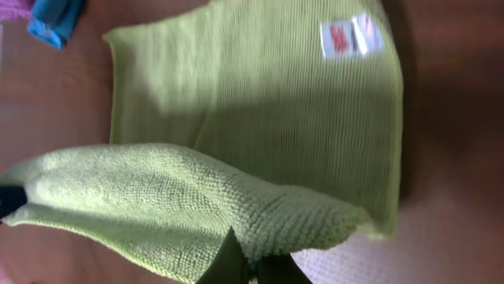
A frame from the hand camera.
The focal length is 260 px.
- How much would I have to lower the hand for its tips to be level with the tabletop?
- To bring its tips level with the tabletop, the hand must descend 81 mm.
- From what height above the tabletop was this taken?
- The lens's height over the tabletop is 159 mm.
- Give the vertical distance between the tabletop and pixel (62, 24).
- Pixel (62, 24) is 16 mm above the tabletop.
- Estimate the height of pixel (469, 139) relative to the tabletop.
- Relative to the tabletop, the height of pixel (469, 139) is 0 mm.
